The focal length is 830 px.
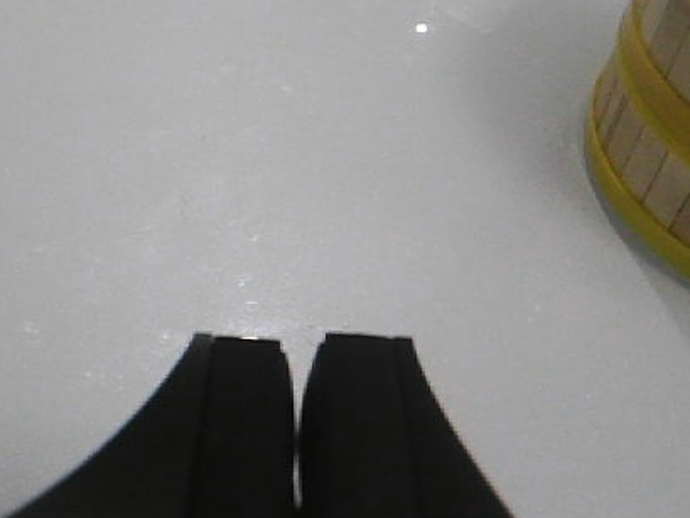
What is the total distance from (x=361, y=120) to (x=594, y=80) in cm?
14.2

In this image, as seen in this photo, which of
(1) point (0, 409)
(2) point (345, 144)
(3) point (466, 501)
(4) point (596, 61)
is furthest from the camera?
(4) point (596, 61)

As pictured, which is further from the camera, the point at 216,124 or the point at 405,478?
the point at 216,124

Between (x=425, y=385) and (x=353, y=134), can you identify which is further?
(x=353, y=134)

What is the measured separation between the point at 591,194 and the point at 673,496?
156 millimetres

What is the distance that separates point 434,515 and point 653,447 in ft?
0.945

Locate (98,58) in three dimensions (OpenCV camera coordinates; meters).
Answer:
(-0.143, -0.116, 0.468)

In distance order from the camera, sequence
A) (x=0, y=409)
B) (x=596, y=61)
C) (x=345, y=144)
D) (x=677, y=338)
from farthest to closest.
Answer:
(x=596, y=61), (x=345, y=144), (x=677, y=338), (x=0, y=409)

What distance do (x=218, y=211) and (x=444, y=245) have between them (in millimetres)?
111

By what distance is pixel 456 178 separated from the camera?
16.81 inches

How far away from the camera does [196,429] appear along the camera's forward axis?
0.090 meters

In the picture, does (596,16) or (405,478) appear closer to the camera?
(405,478)

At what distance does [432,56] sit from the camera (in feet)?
1.602

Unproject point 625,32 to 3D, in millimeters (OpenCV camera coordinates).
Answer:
(136, -110, 407)

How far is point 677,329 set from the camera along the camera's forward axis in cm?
37.8

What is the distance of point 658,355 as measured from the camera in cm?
36.8

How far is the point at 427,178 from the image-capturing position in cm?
42.6

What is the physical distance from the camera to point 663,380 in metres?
0.361

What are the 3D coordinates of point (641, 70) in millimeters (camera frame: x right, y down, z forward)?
(134, -86, 380)

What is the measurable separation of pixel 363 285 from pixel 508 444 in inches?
3.65

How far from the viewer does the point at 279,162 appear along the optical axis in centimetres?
42.4

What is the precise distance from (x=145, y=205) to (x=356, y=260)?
4.23 inches

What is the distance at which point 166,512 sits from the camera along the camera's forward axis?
7.5 centimetres
